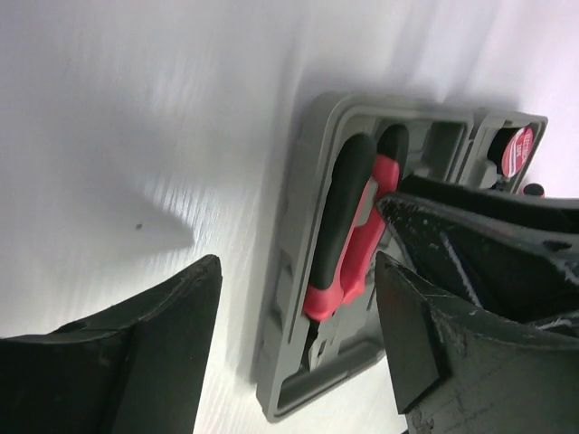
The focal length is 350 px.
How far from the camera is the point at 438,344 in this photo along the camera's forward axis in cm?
7.9

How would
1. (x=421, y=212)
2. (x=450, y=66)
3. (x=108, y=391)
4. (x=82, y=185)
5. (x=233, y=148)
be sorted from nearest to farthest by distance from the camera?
(x=108, y=391) < (x=82, y=185) < (x=233, y=148) < (x=421, y=212) < (x=450, y=66)

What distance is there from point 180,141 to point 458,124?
16.4cm

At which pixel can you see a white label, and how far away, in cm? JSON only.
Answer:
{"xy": [517, 150], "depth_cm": 27.6}

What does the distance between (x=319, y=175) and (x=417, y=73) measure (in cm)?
9.4

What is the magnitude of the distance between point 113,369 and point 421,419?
0.076 m

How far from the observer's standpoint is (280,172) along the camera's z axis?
16.7 centimetres

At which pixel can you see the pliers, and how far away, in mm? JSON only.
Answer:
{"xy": [357, 235], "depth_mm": 190}

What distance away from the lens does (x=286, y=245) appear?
0.175 m

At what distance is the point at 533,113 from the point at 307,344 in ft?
0.942

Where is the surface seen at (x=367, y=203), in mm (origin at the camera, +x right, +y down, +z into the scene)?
(38, -7, 183)

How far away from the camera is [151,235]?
0.460 feet

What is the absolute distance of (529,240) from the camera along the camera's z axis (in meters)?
0.137

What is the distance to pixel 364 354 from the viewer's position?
0.919ft

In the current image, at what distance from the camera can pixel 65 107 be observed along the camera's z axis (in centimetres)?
10.5

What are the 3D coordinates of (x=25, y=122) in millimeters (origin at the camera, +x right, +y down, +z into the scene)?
(-77, -27, 101)

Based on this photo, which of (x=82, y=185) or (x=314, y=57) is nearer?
(x=82, y=185)

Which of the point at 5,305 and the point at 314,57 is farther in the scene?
the point at 314,57

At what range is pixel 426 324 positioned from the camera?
0.086 metres
